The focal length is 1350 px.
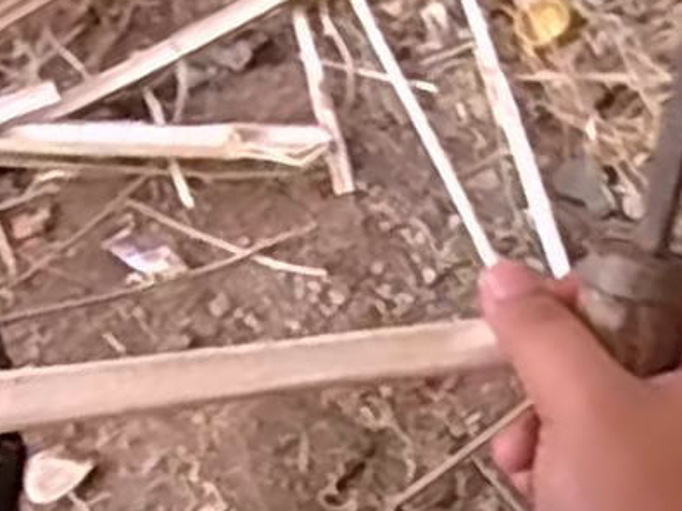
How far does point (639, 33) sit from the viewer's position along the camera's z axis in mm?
1009

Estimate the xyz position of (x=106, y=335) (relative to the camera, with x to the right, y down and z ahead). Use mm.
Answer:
(-153, 53, 913)

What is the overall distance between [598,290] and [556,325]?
16 millimetres

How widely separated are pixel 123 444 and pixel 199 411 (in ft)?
0.166

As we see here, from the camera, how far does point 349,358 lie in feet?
1.351

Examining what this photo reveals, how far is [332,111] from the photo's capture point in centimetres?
101.5

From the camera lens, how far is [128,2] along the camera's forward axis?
3.582 feet

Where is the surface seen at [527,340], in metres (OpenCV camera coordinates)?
(0.053, 0.024, 0.381)

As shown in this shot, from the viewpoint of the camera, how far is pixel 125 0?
109.1 cm

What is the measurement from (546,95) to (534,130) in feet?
0.091

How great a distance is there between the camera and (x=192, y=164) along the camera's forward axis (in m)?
0.977

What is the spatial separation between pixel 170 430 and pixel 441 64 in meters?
0.354

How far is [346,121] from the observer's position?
1014 mm

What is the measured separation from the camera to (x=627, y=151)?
38.65 inches

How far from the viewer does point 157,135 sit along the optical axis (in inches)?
38.63

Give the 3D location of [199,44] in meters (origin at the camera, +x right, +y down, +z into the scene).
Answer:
(-0.106, -0.161, 1.048)

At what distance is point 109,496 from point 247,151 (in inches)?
10.37
